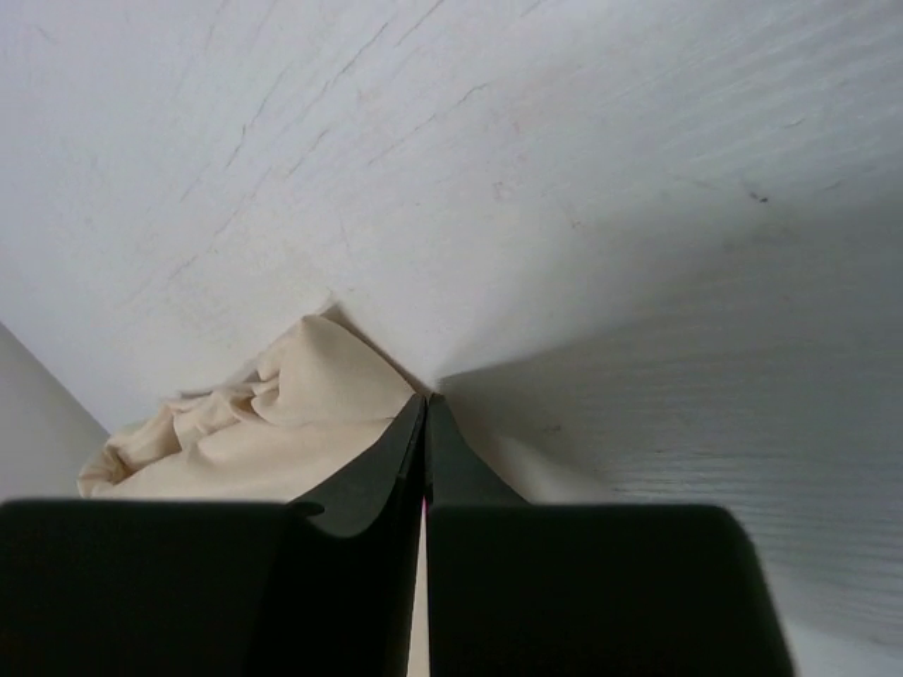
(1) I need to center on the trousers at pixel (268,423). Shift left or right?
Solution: left
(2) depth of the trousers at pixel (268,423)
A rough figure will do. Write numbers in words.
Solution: twenty centimetres
